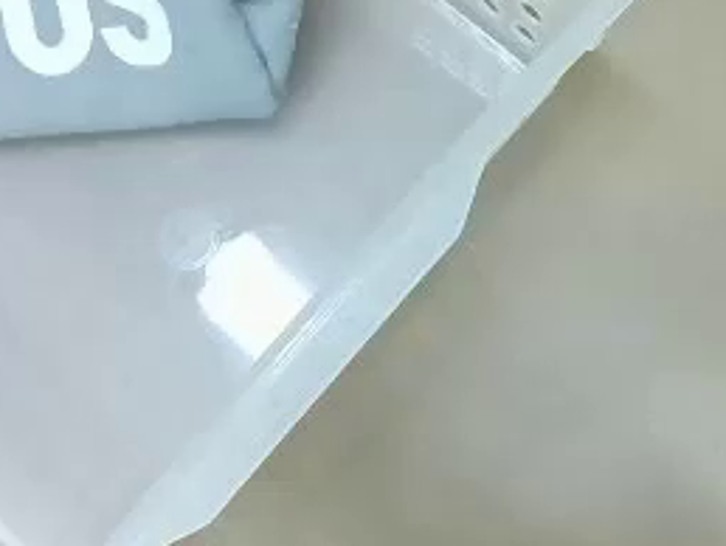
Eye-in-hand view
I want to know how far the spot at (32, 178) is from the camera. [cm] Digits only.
27.1
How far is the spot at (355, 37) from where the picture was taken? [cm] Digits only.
27.0
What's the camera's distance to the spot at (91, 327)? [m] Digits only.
0.262
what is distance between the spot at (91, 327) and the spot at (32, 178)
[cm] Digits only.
4.5
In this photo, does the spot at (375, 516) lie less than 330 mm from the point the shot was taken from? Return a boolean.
true
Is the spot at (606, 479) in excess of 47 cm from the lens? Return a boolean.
false
